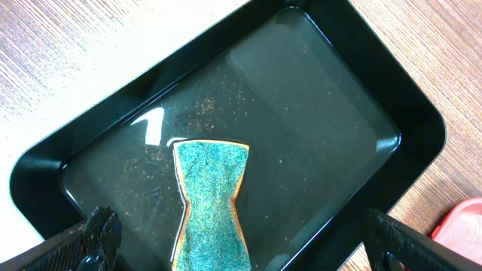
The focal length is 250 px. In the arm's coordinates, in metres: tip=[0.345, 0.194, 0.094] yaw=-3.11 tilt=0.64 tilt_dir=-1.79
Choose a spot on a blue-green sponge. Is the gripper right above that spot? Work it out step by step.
Blue-green sponge: at (211, 199)
Spot straight below the gripper: (221, 204)
Gap right in the picture ≈ -0.007 m
Gap up in the picture ≈ 0.003 m
Picture right, in the arm's axes = (cos(yaw), sin(yaw)) = (cos(-3.11), sin(-3.11)) = (-1.000, -0.032)
Picture up, in the arm's axes = (-sin(yaw), cos(yaw)) = (0.032, -1.000)
Move = gap right · picture right + gap up · picture up = -0.007 · (-1.000, -0.032) + 0.003 · (0.032, -1.000) = (0.007, -0.003) m
Target = tip + move = (0.345, 0.194) + (0.007, -0.003) = (0.352, 0.191) m
Distance to move = √(0.007² + (-0.003)²) = 0.008 m
Lined up (within 0.02 m)? 0.008 < 0.02, so yes
